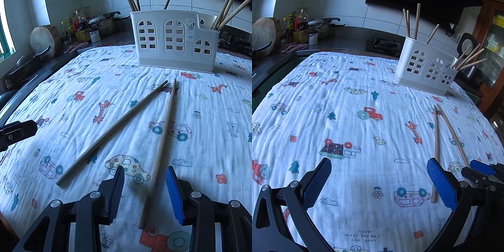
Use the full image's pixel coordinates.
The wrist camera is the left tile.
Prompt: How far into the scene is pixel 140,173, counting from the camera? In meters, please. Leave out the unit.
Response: 0.132

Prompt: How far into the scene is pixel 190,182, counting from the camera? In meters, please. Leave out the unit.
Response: 0.114

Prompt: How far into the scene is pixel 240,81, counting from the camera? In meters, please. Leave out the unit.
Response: 0.219

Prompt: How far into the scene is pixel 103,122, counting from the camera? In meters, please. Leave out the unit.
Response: 0.196

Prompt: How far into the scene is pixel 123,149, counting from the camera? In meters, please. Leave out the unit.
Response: 0.157

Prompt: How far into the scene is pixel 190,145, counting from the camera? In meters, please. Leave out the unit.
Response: 0.142

